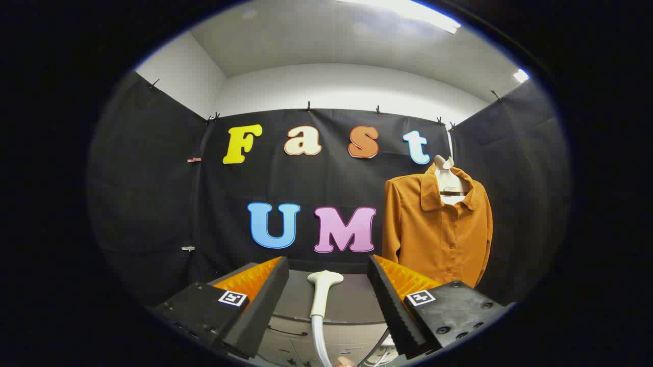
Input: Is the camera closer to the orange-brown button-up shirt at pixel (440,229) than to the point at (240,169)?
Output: Yes.
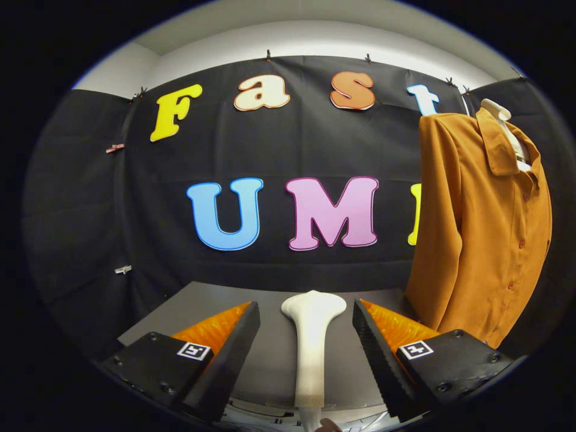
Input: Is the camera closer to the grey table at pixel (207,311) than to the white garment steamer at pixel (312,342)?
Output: No.
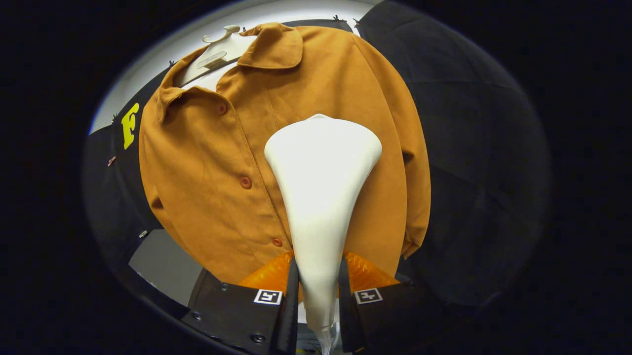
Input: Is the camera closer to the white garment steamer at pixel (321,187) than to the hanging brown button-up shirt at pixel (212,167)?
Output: Yes.
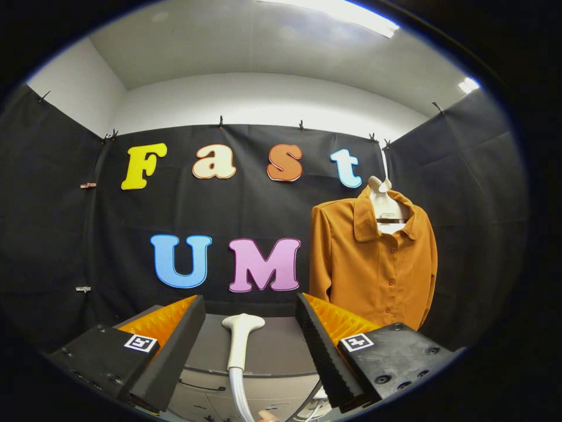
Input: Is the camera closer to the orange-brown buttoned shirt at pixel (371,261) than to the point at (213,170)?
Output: Yes.
